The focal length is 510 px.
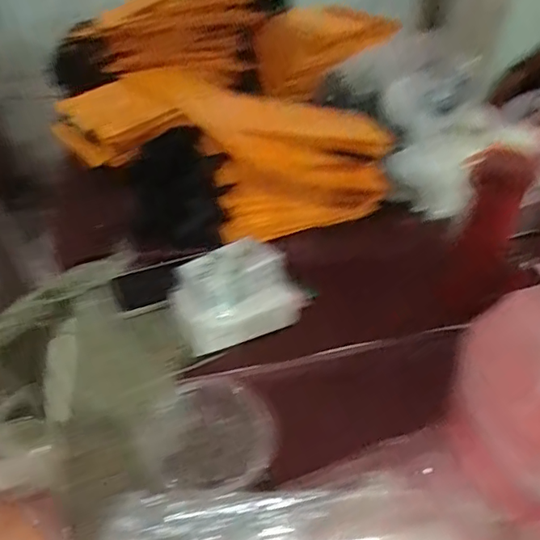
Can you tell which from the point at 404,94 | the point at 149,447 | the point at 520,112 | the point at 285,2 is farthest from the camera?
the point at 520,112

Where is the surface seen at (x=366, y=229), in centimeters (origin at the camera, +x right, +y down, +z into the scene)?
(16.0, -6.6, 85.1)

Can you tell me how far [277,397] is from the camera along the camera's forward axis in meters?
0.553

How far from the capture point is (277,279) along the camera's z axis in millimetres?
634

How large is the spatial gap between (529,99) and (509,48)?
7.44 inches

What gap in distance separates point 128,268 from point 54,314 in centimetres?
11.4

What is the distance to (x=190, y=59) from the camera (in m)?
1.215

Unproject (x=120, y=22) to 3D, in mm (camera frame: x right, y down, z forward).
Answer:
(-324, -538, 1112)

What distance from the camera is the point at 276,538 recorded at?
37.5 centimetres

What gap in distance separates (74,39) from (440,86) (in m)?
0.842

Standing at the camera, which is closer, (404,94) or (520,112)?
(404,94)

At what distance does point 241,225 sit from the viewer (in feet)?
2.519

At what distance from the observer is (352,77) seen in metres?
1.030

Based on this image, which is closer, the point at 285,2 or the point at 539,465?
the point at 539,465

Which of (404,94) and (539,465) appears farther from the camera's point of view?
(404,94)

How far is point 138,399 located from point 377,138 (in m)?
0.512

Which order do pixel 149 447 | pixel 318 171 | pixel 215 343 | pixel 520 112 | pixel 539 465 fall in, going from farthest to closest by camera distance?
pixel 520 112 > pixel 318 171 > pixel 215 343 > pixel 149 447 > pixel 539 465

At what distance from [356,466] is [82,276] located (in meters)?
0.456

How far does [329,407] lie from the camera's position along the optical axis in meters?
0.545

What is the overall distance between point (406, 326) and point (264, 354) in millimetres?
245

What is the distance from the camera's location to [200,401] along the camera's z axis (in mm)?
506

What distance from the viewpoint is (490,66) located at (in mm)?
1688

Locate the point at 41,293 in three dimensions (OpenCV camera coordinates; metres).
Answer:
(-0.316, 0.032, 0.709)
